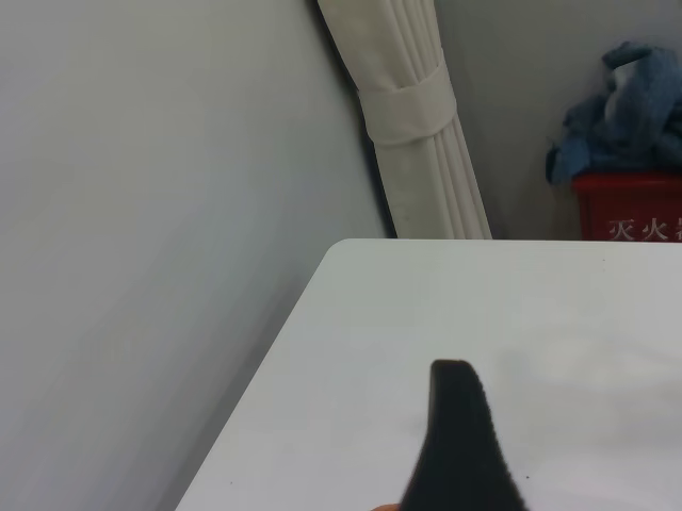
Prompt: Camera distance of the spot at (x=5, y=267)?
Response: 49.0cm

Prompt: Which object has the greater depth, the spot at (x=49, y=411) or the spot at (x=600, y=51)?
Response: the spot at (x=600, y=51)

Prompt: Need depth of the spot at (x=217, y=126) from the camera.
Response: 70.2cm

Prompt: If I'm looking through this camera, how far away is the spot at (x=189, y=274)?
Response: 67.4cm

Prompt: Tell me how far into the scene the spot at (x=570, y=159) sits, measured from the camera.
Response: 106.4cm

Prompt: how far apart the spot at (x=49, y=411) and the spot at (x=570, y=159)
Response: 85.3cm

